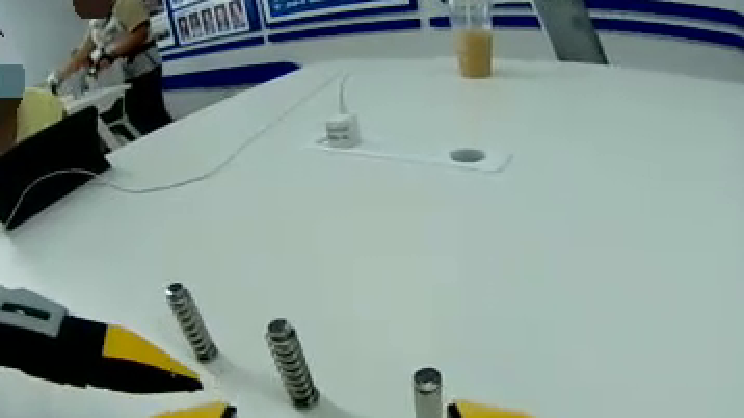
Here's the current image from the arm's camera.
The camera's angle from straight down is 62 degrees.
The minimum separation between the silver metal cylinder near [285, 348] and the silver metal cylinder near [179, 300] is 6.9 centimeters.
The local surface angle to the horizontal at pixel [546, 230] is 0 degrees.
